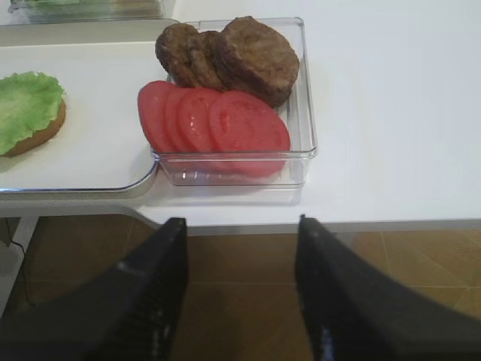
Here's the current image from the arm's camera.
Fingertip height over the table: 15.7cm.
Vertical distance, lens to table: 27.0cm.
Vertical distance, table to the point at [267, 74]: 4.5cm.
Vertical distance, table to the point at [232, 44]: 6.9cm.
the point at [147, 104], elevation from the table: 6.7cm.
